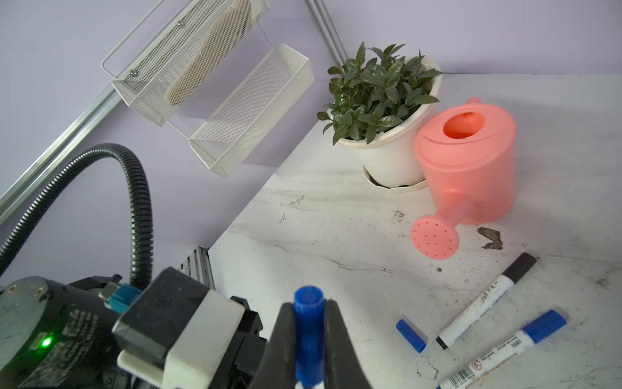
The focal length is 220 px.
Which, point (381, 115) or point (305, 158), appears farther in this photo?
point (305, 158)

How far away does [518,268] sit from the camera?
241mm

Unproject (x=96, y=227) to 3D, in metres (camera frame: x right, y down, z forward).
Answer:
(-0.533, 0.092, 0.550)

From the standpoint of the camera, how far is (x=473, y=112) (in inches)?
10.03

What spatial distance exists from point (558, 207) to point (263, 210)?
21.53 inches

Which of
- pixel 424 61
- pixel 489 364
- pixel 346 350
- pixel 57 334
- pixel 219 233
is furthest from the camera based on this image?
pixel 219 233

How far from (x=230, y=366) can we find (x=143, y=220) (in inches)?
4.11

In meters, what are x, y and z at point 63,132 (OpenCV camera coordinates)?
(-0.505, -0.108, 0.449)

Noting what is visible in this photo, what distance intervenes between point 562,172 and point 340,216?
0.312m

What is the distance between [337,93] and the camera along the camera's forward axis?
1.002ft

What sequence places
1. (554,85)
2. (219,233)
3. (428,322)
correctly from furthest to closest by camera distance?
(219,233) → (554,85) → (428,322)

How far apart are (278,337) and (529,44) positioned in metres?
0.513

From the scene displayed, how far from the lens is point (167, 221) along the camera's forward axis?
2.060 ft

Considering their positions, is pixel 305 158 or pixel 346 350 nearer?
pixel 346 350

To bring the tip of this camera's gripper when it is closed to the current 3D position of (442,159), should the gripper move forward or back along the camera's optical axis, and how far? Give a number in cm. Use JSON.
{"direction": "forward", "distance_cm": 14.8}

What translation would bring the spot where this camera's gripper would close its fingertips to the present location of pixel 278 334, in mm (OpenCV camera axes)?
(-9, -5, -21)

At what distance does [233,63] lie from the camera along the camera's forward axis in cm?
55.3

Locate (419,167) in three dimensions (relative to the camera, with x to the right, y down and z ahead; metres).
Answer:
(0.175, -0.031, 0.340)

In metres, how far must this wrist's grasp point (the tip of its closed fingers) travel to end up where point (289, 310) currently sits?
0.012

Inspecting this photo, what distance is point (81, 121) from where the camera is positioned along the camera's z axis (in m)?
0.453

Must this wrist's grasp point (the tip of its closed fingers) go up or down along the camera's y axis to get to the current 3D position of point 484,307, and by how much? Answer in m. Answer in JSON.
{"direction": "down", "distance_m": 0.072}

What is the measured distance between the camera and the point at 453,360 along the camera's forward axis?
0.242 metres

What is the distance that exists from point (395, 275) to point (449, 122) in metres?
0.208

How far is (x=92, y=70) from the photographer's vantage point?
44.1 centimetres

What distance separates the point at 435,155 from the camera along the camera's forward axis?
249 mm

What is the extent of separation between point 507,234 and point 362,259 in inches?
7.53

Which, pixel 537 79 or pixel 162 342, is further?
pixel 537 79
